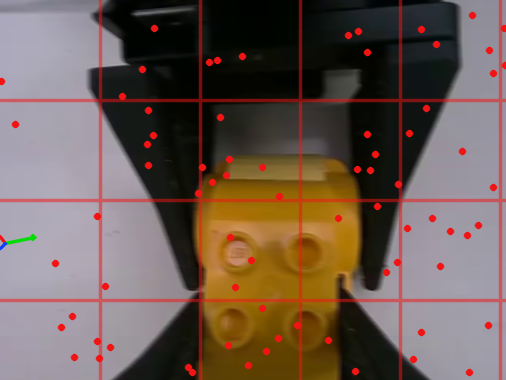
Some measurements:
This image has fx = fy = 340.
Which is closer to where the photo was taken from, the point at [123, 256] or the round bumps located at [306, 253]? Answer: The nearer one is the round bumps located at [306, 253].
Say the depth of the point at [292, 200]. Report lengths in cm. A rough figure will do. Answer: Looks like 9 cm.
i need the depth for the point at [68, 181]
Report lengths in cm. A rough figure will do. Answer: About 16 cm from the camera.
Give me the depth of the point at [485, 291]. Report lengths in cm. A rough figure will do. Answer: About 13 cm from the camera.
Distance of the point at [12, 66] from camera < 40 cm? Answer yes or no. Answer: yes
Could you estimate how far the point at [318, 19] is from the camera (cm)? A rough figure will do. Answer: 8 cm, roughly.
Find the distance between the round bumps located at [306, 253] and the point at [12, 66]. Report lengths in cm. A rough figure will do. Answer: ~19 cm
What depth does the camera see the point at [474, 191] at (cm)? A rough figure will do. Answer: Roughly 14 cm.
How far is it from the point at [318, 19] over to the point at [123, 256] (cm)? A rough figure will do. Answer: Close to 12 cm.
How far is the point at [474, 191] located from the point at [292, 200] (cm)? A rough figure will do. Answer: Around 9 cm, point to point.
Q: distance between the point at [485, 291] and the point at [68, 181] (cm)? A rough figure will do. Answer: Approximately 18 cm.
